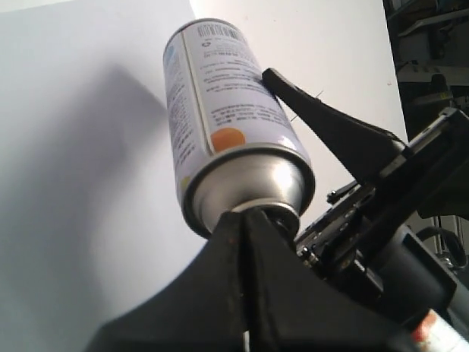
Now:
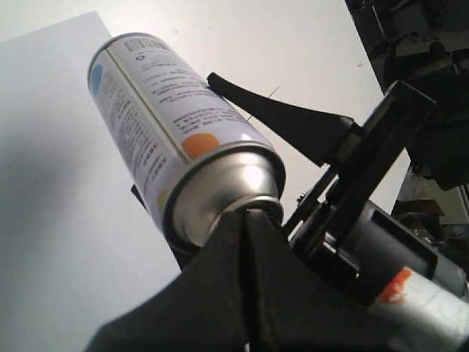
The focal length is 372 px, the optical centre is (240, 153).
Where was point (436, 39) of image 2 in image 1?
[438, 72]
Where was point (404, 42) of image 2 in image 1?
[406, 68]
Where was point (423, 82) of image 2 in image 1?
[420, 110]
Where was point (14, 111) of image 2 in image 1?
[105, 71]
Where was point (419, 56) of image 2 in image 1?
[419, 85]
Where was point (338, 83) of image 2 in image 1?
[370, 97]
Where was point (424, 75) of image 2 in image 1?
[422, 104]
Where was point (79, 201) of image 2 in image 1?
[148, 172]
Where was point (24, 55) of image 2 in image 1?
[120, 16]
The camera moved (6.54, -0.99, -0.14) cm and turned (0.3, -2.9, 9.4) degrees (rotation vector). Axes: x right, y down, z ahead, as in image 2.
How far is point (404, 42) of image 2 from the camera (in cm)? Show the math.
Same point in image 1: (406, 68)
Lens distortion: small
Corrected for the turn = (406, 68) rotated by (-0.3, 2.9, -9.4) degrees = (412, 40)
Shift in x = 412 - 404 = 8 px, too small to triangulate
Depth by eye ≈ 301.6 cm
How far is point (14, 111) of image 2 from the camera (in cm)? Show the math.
Same point in image 1: (105, 71)
Lens distortion: small
Corrected for the turn = (105, 71) rotated by (-0.3, 2.9, -9.4) degrees = (115, 96)
Shift in x = 115 - 14 = 101 px
Pixels from centre = 115 - 240 = -125 px
Depth = (focal length × move right - pixels from centre × move ahead) / shift = (372 × 6.54 - (-125) × (-0.14)) / 101 = (2432.88 - 17.5) / 101 = 2415.38 / 101 = 23.9 cm
